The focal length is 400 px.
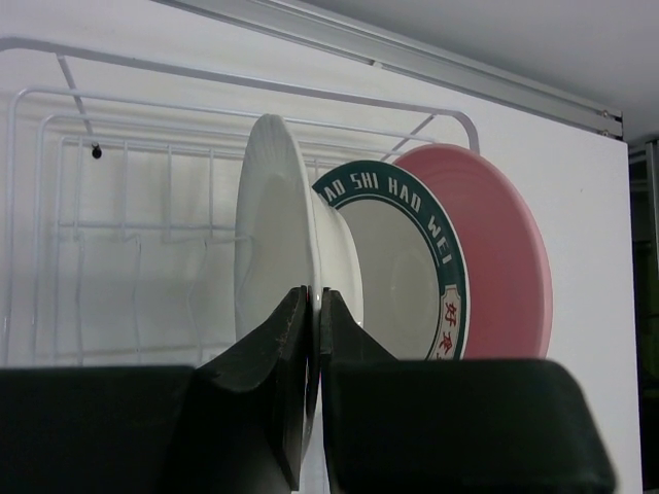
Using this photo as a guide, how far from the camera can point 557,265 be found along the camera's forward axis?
0.485 meters

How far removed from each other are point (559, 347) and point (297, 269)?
0.430m

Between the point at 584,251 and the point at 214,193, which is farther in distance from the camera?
the point at 584,251

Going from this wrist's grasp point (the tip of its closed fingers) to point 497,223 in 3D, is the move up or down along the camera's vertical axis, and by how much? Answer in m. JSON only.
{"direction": "up", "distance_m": 0.031}

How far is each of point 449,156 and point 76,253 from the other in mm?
272

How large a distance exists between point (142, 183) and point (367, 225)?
0.607 ft

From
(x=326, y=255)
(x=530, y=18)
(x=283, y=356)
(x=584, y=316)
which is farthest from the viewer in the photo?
(x=584, y=316)

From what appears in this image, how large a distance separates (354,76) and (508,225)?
260 millimetres

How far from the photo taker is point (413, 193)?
234 mm

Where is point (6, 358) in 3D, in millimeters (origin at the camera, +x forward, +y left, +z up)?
(272, 222, -76)

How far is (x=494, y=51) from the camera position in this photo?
0.486 metres

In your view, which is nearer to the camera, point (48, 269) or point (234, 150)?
point (48, 269)

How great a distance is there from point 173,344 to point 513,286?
250mm

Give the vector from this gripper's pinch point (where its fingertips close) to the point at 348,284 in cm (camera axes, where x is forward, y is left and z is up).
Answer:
(0.9, -1.3, 0.4)

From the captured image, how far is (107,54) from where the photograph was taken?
0.318m

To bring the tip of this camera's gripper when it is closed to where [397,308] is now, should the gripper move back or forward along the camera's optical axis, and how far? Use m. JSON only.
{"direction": "forward", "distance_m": 0.090}

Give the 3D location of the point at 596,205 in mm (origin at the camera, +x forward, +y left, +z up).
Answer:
(523, -345, 55)

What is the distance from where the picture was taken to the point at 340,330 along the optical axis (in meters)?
0.099

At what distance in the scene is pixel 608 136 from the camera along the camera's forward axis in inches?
22.49

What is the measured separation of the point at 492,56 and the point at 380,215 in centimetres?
36.2

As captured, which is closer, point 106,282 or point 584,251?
point 106,282

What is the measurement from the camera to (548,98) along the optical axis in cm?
53.0

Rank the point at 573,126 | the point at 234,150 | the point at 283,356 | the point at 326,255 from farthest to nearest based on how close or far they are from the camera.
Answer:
1. the point at 573,126
2. the point at 234,150
3. the point at 326,255
4. the point at 283,356

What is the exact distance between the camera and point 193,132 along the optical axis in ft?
1.107

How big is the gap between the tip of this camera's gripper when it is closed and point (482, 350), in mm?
114

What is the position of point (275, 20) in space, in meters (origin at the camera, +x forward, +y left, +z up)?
(0.380, 0.055, 0.216)

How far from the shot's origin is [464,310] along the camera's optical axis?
200 millimetres
